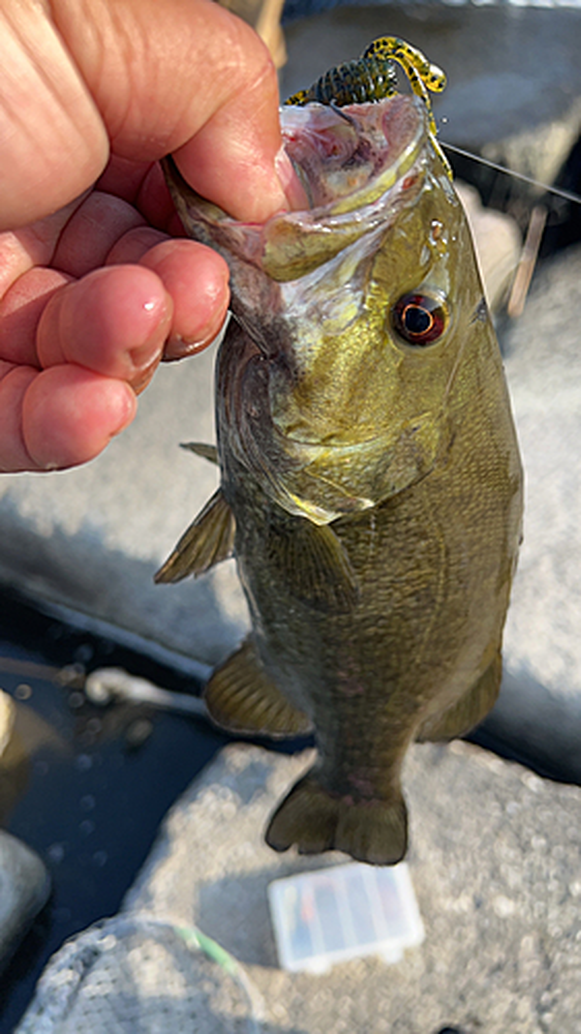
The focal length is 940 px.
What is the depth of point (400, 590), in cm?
35.3
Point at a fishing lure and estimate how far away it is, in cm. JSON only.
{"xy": [379, 81], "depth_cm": 28.3}
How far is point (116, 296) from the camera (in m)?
0.259
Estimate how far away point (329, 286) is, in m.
0.271
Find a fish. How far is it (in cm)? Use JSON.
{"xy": [356, 472], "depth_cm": 30.6}
